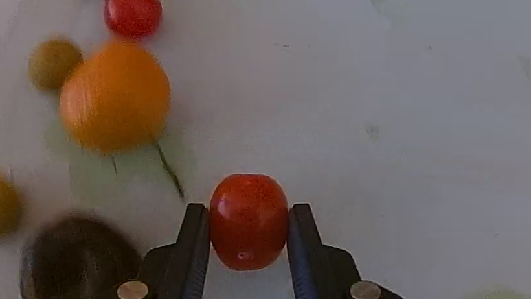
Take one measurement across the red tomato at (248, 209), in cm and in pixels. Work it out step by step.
Real size ≈ 2.9 cm
Opposite edges: (248, 174), (248, 270)
Size in pixels = 270 − 174 = 96 px
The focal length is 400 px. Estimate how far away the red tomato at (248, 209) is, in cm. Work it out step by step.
Depth = focal length × real size / size in pixels = 400 × 2.9 / 96 = 12.1 cm
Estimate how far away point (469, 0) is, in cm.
18.3
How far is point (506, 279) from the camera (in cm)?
13.1
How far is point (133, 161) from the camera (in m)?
0.150
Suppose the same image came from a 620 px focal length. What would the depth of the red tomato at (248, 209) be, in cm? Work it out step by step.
Depth = focal length × real size / size in pixels = 620 × 2.9 / 96 = 18.7 cm
